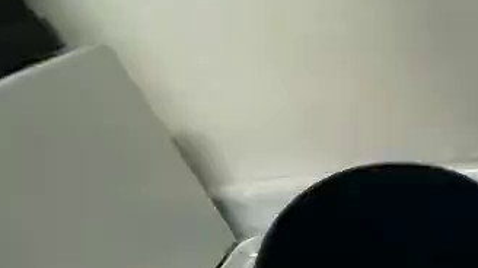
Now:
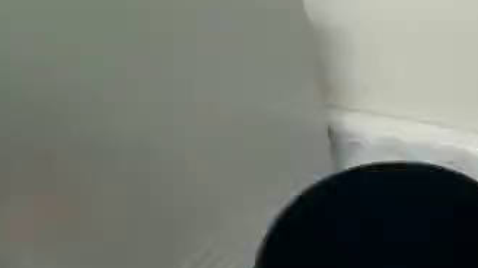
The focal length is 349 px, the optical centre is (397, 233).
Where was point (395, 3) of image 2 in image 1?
[229, 113]
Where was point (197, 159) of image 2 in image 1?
[118, 241]
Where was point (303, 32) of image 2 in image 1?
[171, 148]
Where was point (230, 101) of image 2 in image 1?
[131, 203]
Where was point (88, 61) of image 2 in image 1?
[45, 206]
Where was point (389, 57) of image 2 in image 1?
[240, 143]
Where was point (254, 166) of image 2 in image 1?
[158, 236]
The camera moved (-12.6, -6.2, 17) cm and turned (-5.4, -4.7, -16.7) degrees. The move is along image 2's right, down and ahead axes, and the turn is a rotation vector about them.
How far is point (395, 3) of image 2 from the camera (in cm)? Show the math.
Match in image 1: (229, 113)
Lens distortion: small
Without the rotation = (229, 113) rotated by (5.4, 4.7, 16.7) degrees = (302, 39)
Disparity in x = 302 − 395 = -93 px
Pixels from centre = 302 − 397 = -95 px
Depth = (focal length × move right − pixels from centre × move ahead) ÷ disparity = (349 × (-12.6) − (-95) × 17) ÷ (-93) = (-4397.4 − (-1615)) ÷ (-93) = -2782.4 ÷ (-93) = 29.9 cm
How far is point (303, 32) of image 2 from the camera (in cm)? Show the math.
Match in image 1: (171, 148)
Lens distortion: small
Without the rotation = (171, 148) rotated by (5.4, 4.7, 16.7) degrees = (240, 60)
Disparity in x = 240 − 303 = -63 px
Pixels from centre = 240 − 397 = -157 px
Depth = (focal length × move right − pixels from centre × move ahead) ÷ disparity = (349 × (-12.6) − (-157) × 17) ÷ (-63) = (-4397.4 − (-2669)) ÷ (-63) = -1728.4 ÷ (-63) = 27.4 cm
